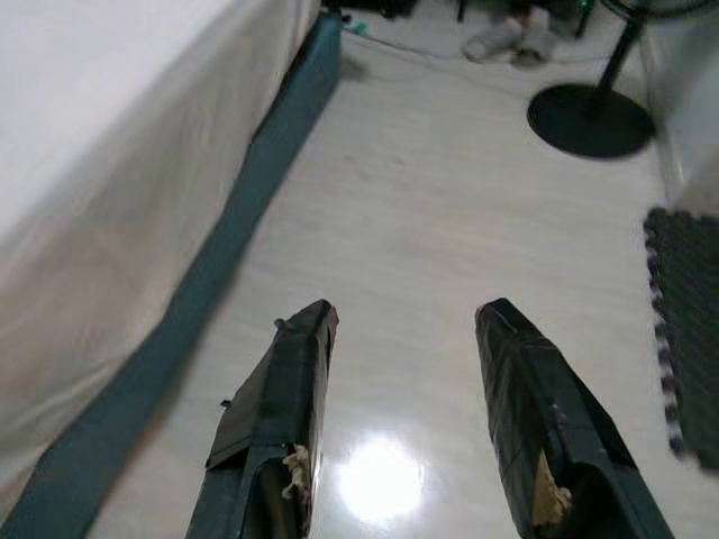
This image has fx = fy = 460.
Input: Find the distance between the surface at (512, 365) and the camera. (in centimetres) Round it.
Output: 8 cm.
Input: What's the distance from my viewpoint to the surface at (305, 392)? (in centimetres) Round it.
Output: 7 cm.
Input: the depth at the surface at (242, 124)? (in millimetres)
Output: 781 mm.
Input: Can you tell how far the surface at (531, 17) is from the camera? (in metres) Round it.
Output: 1.45 m.
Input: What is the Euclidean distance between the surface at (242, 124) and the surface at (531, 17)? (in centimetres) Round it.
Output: 115 cm.
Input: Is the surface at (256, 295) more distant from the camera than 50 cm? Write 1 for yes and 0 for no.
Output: 1
